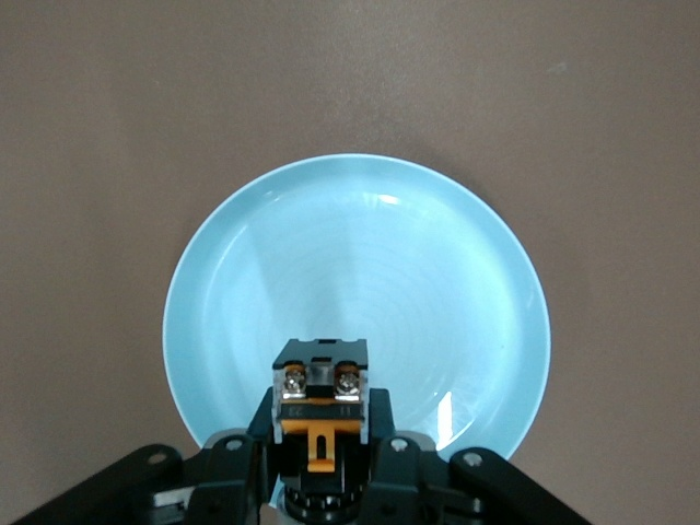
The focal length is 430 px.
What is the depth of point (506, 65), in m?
0.20
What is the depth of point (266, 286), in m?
0.22
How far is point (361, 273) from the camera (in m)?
0.21
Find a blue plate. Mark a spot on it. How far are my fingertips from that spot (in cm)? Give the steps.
Where the fingertips would meet: at (326, 427), depth ≈ 16.4 cm
Blue plate: at (373, 248), depth ≈ 21.2 cm
Forward = object depth - fingertip depth = 21.2 - 16.4 = 4.8 cm
Right of the fingertips ≈ 2.0 cm
Down from the fingertips ≈ -7.1 cm
Straight-line distance = √(forward² + right² + down²) = √(4.8² + 2.0² + (-7.1)²) = 8.8 cm
